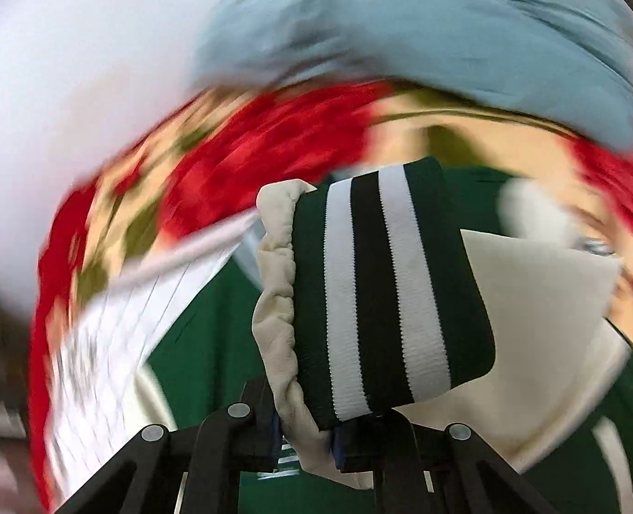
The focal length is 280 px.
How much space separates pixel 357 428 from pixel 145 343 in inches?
13.63

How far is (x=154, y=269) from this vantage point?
1.204ft

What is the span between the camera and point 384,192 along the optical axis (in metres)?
0.087

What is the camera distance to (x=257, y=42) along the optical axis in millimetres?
428

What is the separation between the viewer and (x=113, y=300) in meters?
0.383

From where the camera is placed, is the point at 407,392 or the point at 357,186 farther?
the point at 357,186

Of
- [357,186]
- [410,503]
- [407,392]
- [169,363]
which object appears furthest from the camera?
[169,363]

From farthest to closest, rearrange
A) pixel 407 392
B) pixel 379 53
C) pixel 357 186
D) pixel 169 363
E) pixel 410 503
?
pixel 379 53
pixel 169 363
pixel 357 186
pixel 407 392
pixel 410 503

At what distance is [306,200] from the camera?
100mm

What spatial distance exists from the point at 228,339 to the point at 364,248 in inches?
7.68

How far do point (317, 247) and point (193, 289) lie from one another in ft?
0.919

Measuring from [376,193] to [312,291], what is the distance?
0.121 feet

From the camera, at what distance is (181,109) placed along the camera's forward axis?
67.5cm

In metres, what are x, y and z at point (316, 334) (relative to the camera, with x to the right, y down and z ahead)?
(0.000, 0.022, 0.079)

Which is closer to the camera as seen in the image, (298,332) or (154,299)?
(298,332)

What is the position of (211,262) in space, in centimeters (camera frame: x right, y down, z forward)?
(-12.9, 0.5, 33.2)

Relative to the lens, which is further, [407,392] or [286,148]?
[286,148]

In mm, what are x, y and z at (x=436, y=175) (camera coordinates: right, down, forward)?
(39, -27, 83)

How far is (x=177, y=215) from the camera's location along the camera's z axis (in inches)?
16.28

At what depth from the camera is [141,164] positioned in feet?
1.930

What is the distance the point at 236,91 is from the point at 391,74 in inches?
14.60

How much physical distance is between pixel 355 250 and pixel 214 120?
59.1 centimetres

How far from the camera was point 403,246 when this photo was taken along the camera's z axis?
0.254ft
